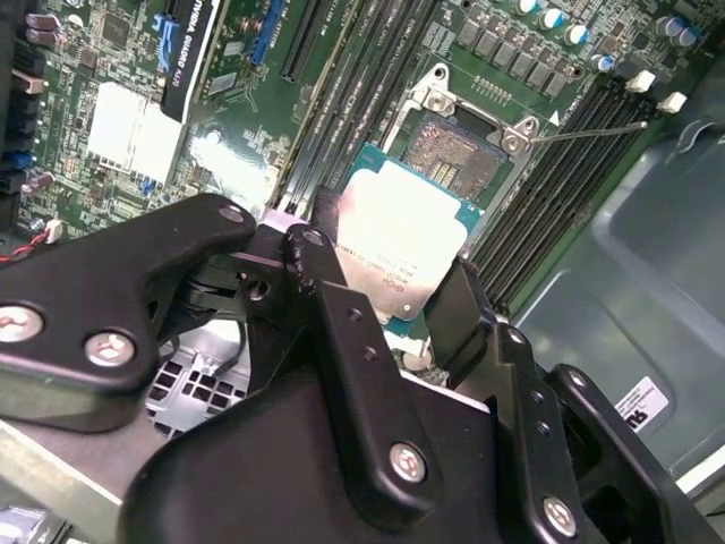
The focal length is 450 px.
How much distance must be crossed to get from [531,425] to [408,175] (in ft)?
0.27

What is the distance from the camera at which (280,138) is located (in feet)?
0.81

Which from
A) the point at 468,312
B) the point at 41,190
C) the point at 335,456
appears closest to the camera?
the point at 335,456

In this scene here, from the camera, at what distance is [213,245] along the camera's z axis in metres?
0.09

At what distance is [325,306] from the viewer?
84mm

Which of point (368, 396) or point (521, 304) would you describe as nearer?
point (368, 396)

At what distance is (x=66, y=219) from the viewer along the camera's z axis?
0.893 feet

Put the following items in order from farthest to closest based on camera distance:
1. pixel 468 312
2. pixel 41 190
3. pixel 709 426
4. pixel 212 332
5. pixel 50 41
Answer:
pixel 212 332 → pixel 41 190 → pixel 50 41 → pixel 709 426 → pixel 468 312

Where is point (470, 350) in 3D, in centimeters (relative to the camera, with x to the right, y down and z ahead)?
(3.0, 2.2, 12.4)

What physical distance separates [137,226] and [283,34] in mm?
176

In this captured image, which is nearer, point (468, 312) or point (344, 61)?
point (468, 312)

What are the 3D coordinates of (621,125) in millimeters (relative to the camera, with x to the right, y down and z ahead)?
(138, -76, 235)

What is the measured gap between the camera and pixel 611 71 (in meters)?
0.22

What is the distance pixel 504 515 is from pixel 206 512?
4.5cm

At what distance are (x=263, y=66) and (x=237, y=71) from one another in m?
0.03

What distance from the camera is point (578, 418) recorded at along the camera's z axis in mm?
105

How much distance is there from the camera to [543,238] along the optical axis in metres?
0.27

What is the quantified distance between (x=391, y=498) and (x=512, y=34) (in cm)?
22.9

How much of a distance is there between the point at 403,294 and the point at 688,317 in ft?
0.41

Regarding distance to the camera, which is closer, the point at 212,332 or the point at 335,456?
the point at 335,456

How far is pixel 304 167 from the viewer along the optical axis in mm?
251

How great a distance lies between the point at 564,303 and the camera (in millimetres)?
258

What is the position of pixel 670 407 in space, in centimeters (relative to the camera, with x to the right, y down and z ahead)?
(11.9, 5.3, 17.1)
